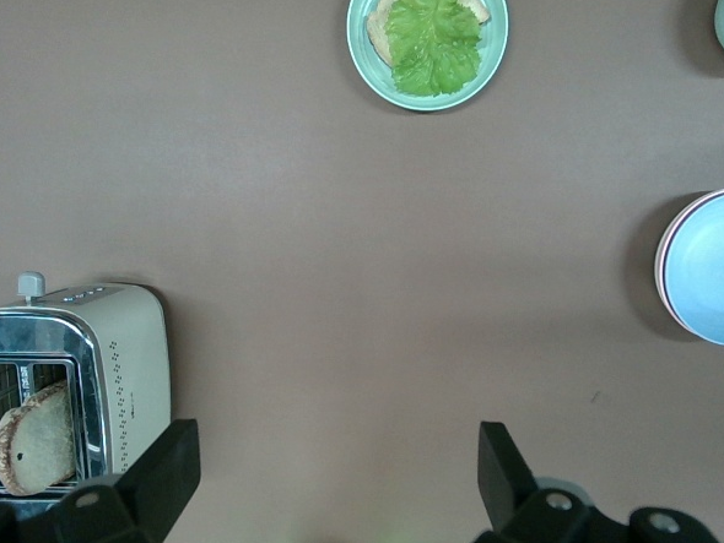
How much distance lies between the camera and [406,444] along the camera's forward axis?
0.681 m

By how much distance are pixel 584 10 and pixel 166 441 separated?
684mm

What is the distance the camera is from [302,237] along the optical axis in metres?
0.640

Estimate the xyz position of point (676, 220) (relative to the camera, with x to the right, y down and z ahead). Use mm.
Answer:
(399, -65, 593)

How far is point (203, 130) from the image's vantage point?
2.045ft

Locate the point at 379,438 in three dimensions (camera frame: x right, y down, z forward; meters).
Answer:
(0.026, 0.239, 0.681)

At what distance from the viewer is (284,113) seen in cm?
61.8

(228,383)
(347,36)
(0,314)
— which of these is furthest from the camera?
(228,383)

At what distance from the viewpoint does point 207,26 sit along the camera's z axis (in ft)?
1.983

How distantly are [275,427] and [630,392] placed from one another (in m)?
0.507

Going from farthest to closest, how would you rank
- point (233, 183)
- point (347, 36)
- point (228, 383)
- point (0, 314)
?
point (228, 383) → point (233, 183) → point (347, 36) → point (0, 314)

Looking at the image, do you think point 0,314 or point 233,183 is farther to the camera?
point 233,183

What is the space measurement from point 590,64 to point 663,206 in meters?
0.211

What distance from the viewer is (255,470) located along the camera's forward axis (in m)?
0.692

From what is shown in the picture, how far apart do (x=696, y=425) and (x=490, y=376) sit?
30.9 centimetres

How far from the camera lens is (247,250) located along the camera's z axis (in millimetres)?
645

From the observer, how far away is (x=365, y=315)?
654 mm

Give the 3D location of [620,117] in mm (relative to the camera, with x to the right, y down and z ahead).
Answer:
(336, -201, 610)

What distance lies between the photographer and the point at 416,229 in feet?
2.086

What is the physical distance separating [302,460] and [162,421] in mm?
202

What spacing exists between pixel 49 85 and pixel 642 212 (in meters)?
0.799
